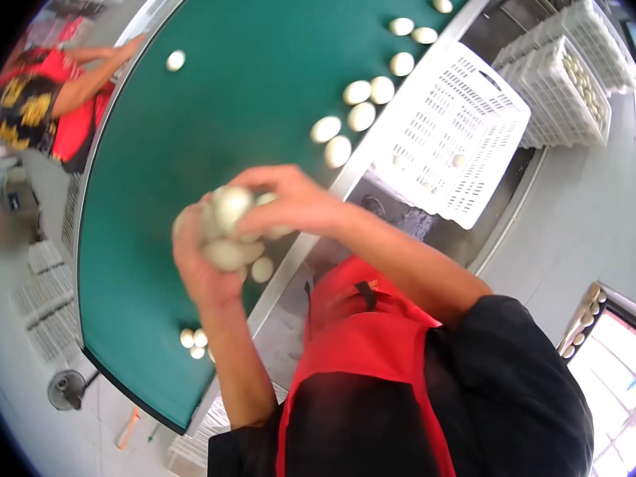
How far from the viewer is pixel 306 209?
10.84 inches

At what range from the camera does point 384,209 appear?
131.0cm

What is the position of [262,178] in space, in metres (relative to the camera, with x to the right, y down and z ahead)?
(-0.067, -0.072, 0.281)

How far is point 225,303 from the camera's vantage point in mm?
290

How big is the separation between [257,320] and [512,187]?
64.60 inches

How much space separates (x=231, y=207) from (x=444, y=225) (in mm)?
1354

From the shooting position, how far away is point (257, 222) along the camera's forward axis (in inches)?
10.74

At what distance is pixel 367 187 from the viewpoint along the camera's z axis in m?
1.250

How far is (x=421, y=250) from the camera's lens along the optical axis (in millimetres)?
292

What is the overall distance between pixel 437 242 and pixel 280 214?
4.357ft

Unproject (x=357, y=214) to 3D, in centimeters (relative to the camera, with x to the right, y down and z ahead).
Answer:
(4.6, -2.8, 28.4)

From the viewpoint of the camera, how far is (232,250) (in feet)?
0.990

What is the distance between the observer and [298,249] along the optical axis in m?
0.507

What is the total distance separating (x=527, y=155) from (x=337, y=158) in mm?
1569

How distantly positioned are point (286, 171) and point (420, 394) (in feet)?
0.941

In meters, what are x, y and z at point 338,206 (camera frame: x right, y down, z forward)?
(0.024, -0.038, 0.282)

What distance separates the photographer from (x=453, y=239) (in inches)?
51.70

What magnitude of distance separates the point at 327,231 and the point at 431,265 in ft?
0.451
